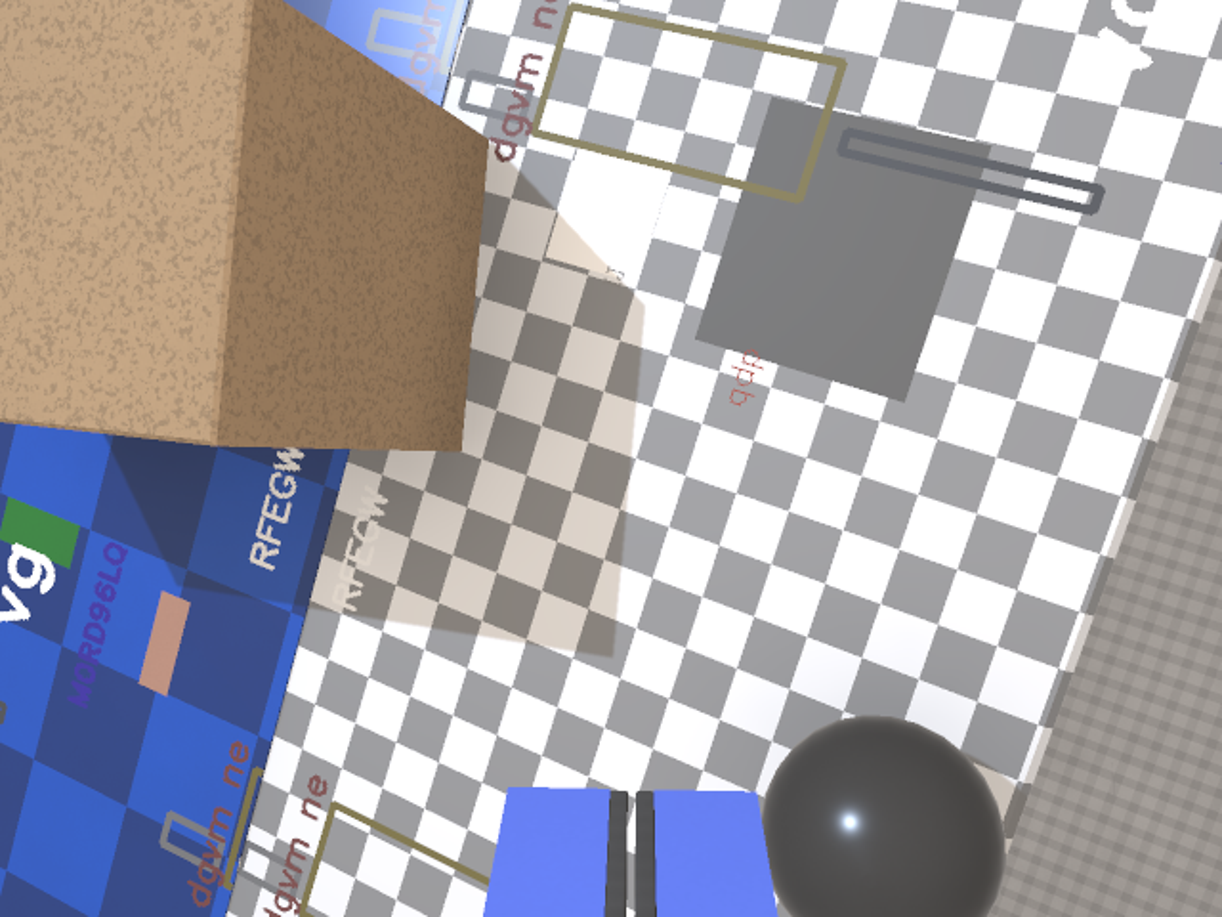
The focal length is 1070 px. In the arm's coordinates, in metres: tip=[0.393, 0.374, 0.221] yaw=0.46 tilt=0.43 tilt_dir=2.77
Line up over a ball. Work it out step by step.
Ball: at (883, 826)
Where the gripper would land: (793, 667)
Gap right in the image ~ 0.023 m
Gap up in the image ~ -0.018 m
Image right, in the arm's axes = (cos(yaw), sin(yaw)) = (cos(0.46), sin(0.46)) = (0.896, 0.444)
Image up, in the arm's axes = (-sin(yaw), cos(yaw)) = (-0.444, 0.896)
Move = gap right * image right + gap up * image up = 0.023 * (0.896, 0.444) + (-0.018) * (-0.444, 0.896) = (0.029, -0.006) m
New position = tip + move = (0.393, 0.374) + (0.029, -0.006) = (0.422, 0.368) m
Length of the move = sqrt(0.029**2 + (-0.006)**2) = 0.030 m
Lined up already (within 0.02 m)? 0.030 >= 0.02, so no
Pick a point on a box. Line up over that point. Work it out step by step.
Box: at (230, 232)
Where the gripper would land: (793, 667)
Gap right in the image ~ -0.080 m
Gap up in the image ~ 0.083 m
Image right, in the arm's axes = (cos(yaw), sin(yaw)) = (cos(0.46), sin(0.46)) = (0.896, 0.444)
Image up, in the arm's axes = (-sin(yaw), cos(yaw)) = (-0.444, 0.896)
Move = gap right * image right + gap up * image up = -0.080 * (0.896, 0.444) + 0.083 * (-0.444, 0.896) = (-0.109, 0.039) m
New position = tip + move = (0.393, 0.374) + (-0.109, 0.039) = (0.284, 0.413) m
Length of the move = sqrt((-0.109)**2 + 0.039**2) = 0.116 m
Lined up already (within 0.02 m)? 0.116 >= 0.02, so no
